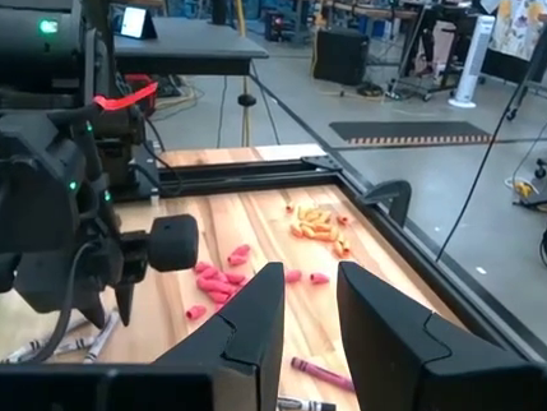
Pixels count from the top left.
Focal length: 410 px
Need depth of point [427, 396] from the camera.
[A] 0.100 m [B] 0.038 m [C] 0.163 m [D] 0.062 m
D
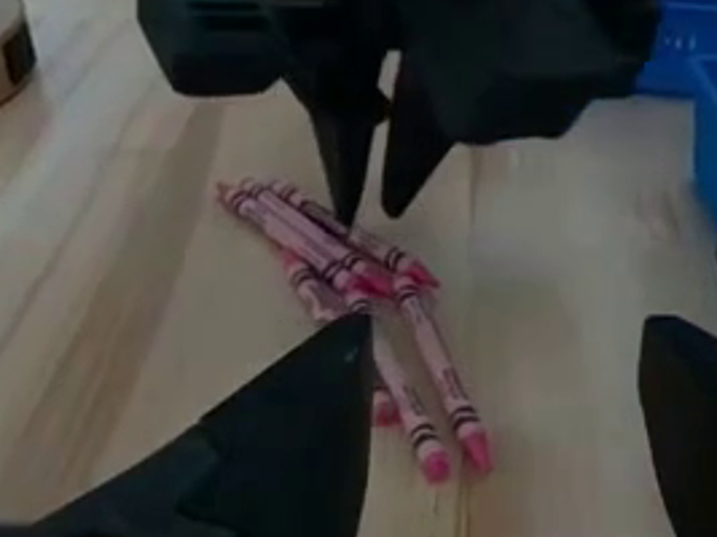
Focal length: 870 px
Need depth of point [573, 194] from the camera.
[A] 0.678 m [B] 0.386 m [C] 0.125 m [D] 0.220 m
B
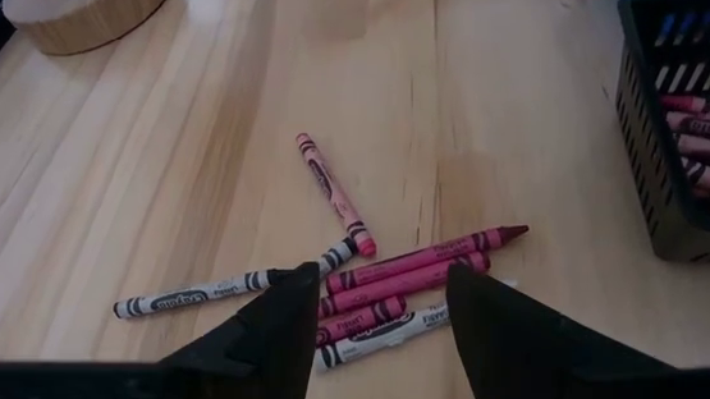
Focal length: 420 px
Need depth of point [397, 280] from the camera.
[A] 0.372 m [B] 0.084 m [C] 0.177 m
C
